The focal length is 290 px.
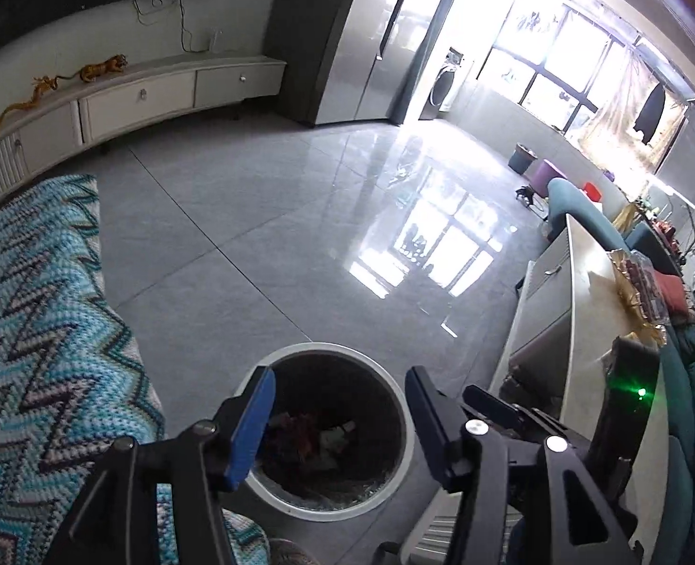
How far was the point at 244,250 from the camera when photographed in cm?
80.8

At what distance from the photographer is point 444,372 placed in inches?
29.24

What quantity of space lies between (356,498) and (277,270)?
2.064ft

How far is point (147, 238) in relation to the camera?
0.727m

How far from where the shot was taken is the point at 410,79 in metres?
1.801

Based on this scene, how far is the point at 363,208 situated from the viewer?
112.2cm

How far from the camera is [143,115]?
0.920 m

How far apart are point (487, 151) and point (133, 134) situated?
3.189m

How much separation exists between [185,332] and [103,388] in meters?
0.546

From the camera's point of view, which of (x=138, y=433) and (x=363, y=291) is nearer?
(x=138, y=433)

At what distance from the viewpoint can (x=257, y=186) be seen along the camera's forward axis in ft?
3.369

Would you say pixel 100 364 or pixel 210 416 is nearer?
pixel 100 364

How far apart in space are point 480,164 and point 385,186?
4.718ft

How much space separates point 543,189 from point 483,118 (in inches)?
45.87

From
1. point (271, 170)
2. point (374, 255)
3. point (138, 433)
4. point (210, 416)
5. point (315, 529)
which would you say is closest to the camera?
point (138, 433)

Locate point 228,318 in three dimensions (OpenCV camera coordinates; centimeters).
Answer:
(-29.0, 8.6, 66.0)

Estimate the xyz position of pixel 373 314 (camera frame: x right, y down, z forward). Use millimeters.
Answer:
(71, 89, 800)

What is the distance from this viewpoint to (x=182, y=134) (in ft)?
3.840

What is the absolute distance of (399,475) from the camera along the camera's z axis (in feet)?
1.004

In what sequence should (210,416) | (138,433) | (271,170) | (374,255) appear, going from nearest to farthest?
(138,433) → (210,416) → (374,255) → (271,170)

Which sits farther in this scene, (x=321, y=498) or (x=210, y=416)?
(x=210, y=416)

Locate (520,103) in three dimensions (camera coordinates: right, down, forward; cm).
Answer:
(200.8, -210.2, 243.7)

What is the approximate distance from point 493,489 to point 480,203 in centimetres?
178.3
